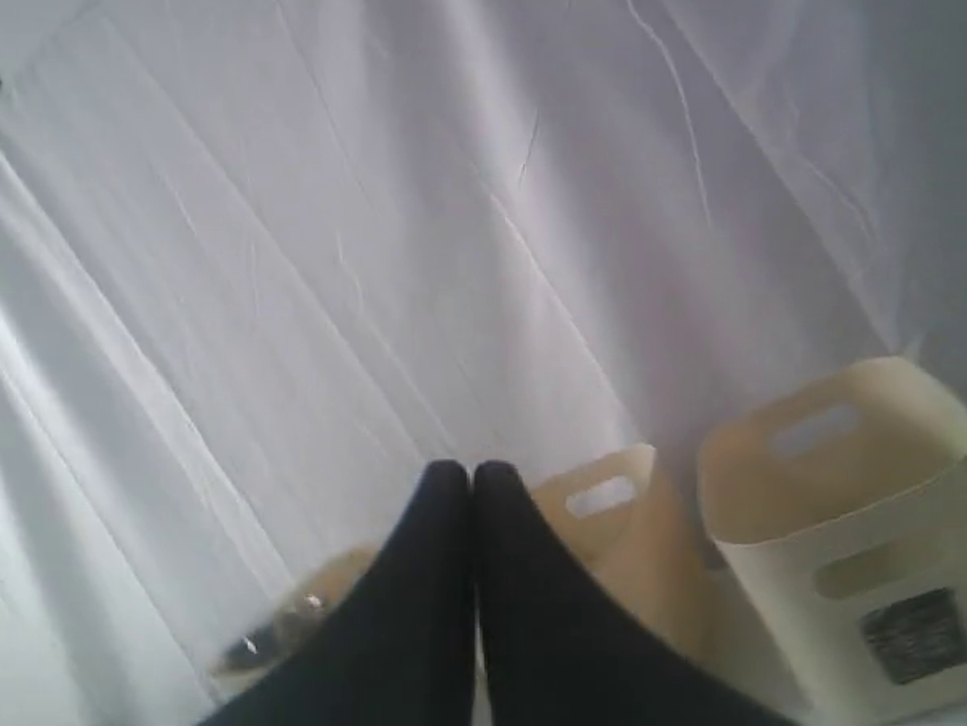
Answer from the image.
<question>From this vantage point, how far off is the square bin near (848, 522)?</question>
<answer>48.2cm.</answer>
<question>Compute the lateral displacement of the square bin near (848, 522) from the center of the fingertips.</question>
<answer>Right: 24.2cm.</answer>
